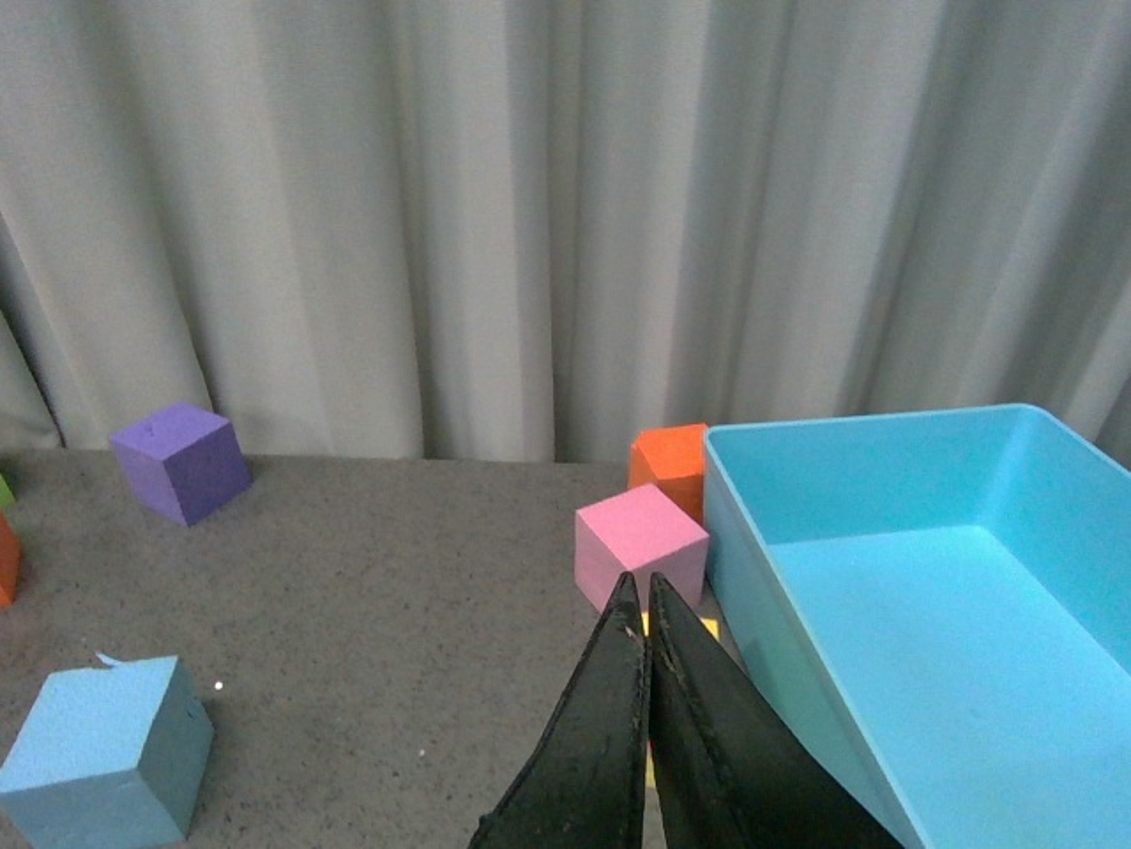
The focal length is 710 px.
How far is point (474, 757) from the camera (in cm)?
35.6
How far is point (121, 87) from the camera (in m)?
0.447
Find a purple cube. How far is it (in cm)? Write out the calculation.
Position in the image: (179, 455)
Edge pixels: (132, 489), (235, 437)
Apparent size = sqrt((235 - 132)^2 + (489 - 437)^2) = 115 px
Physical size ≈ 8.3 cm
Distance = focal length * physical size / apparent size = 710 * 8.3 / 115 = 51.2 cm
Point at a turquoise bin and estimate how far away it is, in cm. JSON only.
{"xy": [921, 570], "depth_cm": 46.7}
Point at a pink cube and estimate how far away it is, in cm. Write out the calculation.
Position in the image: (638, 531)
Edge pixels: (576, 546), (707, 546)
Apparent size = 707 - 576 = 131 px
Physical size ≈ 7.8 cm
Distance = focal length * physical size / apparent size = 710 * 7.8 / 131 = 42.3 cm
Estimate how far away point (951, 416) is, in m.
0.457
